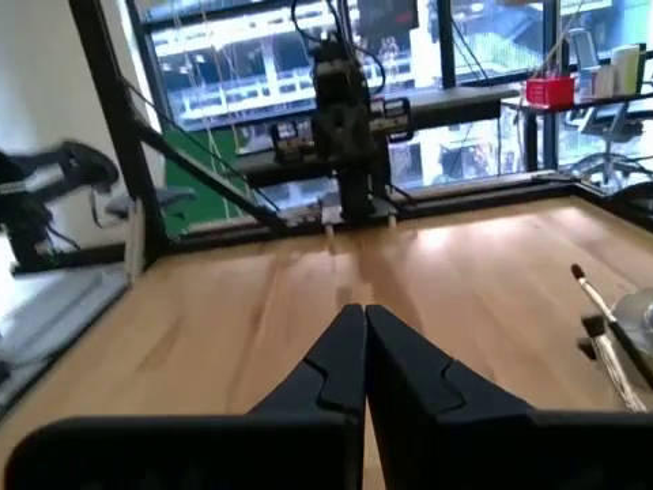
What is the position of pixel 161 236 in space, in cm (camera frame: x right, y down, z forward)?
(-28.7, -1.5, 76.5)

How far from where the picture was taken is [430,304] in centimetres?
48.0

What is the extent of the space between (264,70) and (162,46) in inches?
29.02

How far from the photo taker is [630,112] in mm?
2894

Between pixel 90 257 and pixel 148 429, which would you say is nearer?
pixel 148 429

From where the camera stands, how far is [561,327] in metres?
0.40

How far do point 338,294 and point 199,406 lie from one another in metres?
0.22

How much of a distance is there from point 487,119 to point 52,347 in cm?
106.4

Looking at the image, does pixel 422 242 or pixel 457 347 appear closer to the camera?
pixel 457 347

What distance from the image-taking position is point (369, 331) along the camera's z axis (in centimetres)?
8.8

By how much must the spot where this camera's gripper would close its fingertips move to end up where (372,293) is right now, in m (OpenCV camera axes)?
(0.043, 0.039, 0.417)

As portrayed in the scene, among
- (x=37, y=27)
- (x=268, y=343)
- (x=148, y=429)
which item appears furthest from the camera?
(x=37, y=27)

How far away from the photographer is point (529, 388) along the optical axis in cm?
33.7

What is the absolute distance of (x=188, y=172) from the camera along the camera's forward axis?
0.75m

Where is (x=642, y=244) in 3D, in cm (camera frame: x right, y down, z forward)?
(38.6, -0.1, 53.3)

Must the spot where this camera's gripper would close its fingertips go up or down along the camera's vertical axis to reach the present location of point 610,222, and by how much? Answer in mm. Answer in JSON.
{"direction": "up", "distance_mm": 50}

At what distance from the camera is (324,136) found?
557 millimetres

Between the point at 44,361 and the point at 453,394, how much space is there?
546mm

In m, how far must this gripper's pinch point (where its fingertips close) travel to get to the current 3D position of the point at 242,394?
0.31

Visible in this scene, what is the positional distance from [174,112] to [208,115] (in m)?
0.26

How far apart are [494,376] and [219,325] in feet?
1.00

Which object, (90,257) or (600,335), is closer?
(600,335)

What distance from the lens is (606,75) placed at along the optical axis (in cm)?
206.3

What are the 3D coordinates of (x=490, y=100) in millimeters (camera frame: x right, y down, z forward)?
(417, -369, 1119)

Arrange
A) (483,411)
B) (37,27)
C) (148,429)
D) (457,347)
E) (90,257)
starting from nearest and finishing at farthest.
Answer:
(148,429), (483,411), (457,347), (90,257), (37,27)

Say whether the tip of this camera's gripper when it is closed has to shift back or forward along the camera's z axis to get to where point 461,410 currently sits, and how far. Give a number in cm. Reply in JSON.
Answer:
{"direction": "back", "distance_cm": 5.0}

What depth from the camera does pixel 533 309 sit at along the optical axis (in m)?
0.44
